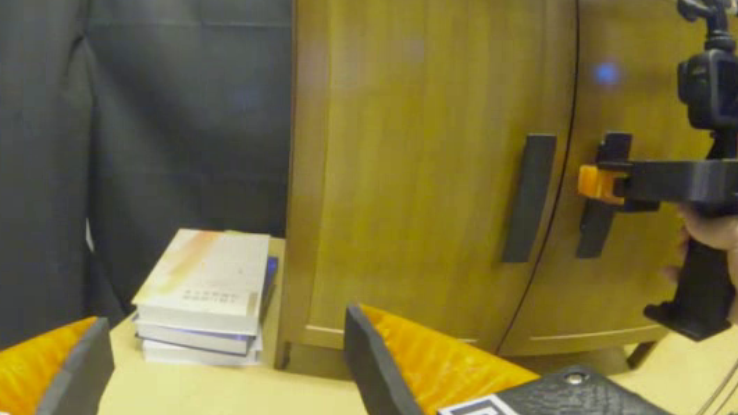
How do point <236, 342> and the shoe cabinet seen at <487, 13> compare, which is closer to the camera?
shoe cabinet seen at <487, 13>
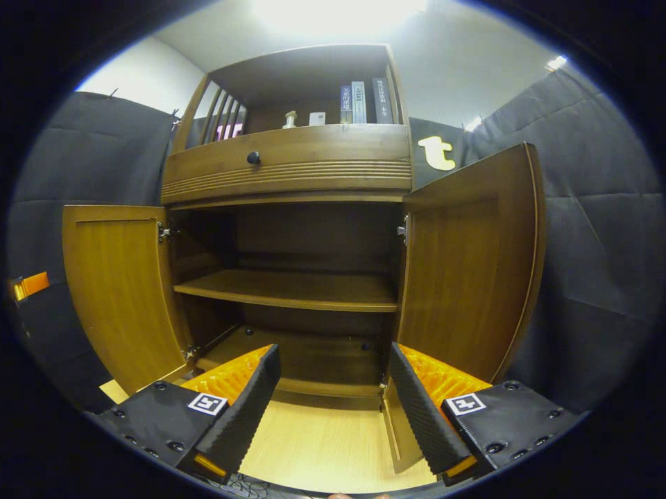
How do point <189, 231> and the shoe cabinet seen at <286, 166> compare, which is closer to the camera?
shoe cabinet seen at <286, 166>
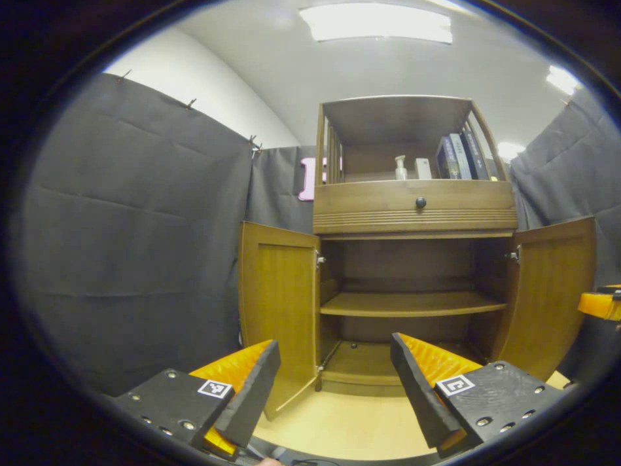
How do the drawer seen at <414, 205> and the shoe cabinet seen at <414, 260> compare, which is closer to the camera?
drawer
